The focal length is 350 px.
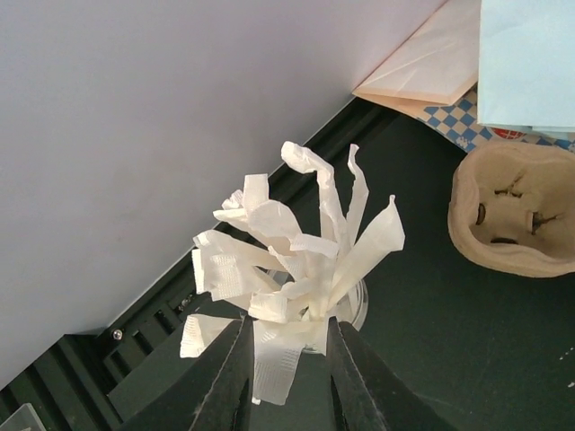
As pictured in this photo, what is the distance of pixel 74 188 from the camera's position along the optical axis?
240 millimetres

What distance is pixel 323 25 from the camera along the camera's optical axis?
0.309 metres

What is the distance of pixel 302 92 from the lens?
0.354m

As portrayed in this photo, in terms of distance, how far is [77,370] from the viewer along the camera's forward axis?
0.341m

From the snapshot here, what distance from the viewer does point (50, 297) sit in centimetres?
29.9

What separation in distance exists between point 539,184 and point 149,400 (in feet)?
1.314

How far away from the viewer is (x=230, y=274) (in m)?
0.118

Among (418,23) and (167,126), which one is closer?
(167,126)

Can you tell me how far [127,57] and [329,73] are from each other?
220 millimetres

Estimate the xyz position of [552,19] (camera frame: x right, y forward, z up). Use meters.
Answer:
(0.229, 0.303, 0.172)

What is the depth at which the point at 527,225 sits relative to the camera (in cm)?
30.7

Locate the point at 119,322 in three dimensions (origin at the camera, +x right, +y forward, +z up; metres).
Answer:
(-0.192, 0.396, -0.119)

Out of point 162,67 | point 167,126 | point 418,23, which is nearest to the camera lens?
point 162,67

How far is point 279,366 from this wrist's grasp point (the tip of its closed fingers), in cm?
2.5

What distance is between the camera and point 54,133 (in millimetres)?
205

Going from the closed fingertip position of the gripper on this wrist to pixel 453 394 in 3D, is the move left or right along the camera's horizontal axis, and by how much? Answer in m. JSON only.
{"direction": "right", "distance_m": 0.139}

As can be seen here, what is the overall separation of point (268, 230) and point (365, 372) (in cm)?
6.4

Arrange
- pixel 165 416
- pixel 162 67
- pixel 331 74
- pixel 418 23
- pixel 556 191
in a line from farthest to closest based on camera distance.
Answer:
pixel 418 23, pixel 331 74, pixel 556 191, pixel 162 67, pixel 165 416

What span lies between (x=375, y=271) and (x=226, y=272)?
24.5 cm

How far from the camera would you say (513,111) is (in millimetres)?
305

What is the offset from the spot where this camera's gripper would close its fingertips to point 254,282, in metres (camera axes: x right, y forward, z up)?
(-0.013, 0.028, 0.010)

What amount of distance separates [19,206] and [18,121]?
62 millimetres

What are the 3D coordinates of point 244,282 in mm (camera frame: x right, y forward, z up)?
(-15, 121, -22)

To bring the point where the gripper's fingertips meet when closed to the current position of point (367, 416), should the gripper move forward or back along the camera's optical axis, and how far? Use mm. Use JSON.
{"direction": "back", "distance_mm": 42}

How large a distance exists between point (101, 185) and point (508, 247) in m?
0.309

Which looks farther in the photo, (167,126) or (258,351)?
(167,126)

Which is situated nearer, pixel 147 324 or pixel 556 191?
pixel 556 191
